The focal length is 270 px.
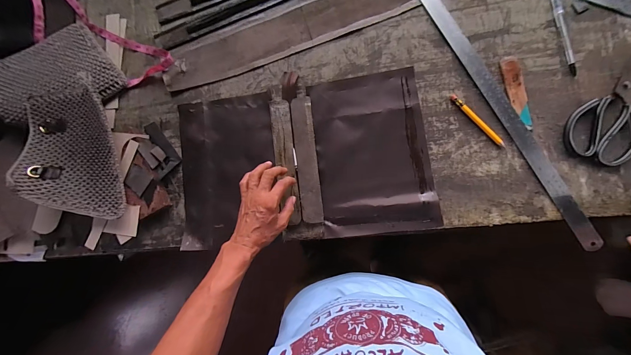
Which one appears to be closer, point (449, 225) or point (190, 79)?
point (449, 225)

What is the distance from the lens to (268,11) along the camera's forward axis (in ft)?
1.829

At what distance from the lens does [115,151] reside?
1.783 feet

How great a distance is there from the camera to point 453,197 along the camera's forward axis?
0.483 m

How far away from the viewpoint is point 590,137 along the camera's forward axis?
456mm

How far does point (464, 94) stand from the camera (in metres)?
0.491

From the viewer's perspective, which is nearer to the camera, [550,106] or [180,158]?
[550,106]

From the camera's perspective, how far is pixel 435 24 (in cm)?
50.3

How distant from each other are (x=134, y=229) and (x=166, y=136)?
0.200 meters

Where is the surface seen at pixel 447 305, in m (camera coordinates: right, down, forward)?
(0.225, 0.220, 0.469)

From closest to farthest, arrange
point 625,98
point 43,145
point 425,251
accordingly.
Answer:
point 625,98 → point 43,145 → point 425,251

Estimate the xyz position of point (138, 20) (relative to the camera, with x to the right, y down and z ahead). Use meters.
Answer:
(-0.395, -0.352, 0.613)

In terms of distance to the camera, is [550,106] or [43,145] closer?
[550,106]

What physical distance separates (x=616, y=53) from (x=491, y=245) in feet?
2.794

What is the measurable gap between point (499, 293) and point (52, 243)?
1468 mm

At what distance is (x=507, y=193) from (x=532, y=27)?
0.973ft

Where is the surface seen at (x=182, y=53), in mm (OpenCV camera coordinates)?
(-281, -263, 579)

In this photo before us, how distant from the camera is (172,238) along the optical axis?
1.857 feet

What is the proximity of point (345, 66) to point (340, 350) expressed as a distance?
465 mm

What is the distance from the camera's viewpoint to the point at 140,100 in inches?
23.55

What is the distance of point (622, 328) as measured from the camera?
3.572 ft

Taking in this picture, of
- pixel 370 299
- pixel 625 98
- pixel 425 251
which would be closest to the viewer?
pixel 370 299

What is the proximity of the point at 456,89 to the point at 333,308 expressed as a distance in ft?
1.393
